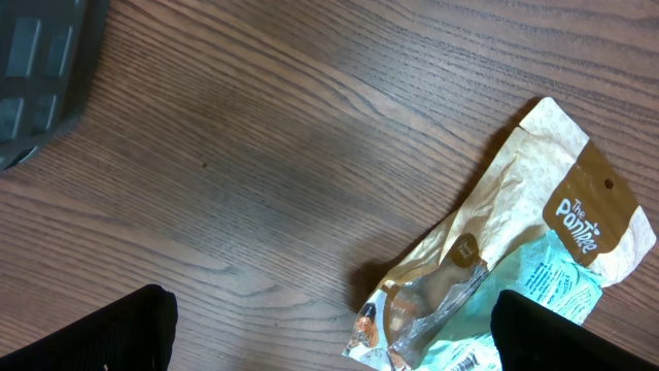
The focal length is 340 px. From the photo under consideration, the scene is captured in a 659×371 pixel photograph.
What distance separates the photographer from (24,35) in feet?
0.507

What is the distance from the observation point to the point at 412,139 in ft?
0.752

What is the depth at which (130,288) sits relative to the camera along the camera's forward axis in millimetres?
261

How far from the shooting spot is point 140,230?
0.247 m

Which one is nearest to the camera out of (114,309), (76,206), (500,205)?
(114,309)

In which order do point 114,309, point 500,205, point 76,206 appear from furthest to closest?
1. point 76,206
2. point 500,205
3. point 114,309

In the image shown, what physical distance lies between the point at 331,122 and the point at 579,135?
6.47 inches

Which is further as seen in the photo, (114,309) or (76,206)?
(76,206)

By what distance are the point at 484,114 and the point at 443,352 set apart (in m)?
0.158

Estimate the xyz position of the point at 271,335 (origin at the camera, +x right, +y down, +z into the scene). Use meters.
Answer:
(-0.049, 0.122, 0.273)

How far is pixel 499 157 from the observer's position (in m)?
0.218

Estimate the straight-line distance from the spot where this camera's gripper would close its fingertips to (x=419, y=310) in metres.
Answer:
0.146

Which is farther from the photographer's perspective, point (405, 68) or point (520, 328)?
point (405, 68)

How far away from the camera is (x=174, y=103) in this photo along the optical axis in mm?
221

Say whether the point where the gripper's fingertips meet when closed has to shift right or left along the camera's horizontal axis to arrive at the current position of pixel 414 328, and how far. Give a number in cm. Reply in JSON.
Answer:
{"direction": "right", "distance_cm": 5.6}

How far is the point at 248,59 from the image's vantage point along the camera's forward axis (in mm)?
214

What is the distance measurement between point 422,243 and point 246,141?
14.6 cm

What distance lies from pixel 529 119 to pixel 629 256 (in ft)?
0.425

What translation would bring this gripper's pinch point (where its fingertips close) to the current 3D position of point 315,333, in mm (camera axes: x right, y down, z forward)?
(-11, 87, 178)

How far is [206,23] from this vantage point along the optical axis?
20.8 cm

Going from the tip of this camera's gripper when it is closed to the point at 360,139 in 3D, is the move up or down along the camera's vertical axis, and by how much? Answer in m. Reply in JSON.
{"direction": "up", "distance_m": 0.066}

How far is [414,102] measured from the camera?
22.3 cm

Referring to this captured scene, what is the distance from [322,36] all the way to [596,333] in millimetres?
321

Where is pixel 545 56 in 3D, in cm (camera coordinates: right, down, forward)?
(14.0, -8.5, 21.5)

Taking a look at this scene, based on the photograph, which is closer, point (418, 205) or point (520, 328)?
point (520, 328)

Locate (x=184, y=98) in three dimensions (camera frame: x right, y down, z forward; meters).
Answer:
(-0.096, -0.058, 0.220)

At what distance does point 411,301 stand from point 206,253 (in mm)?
153
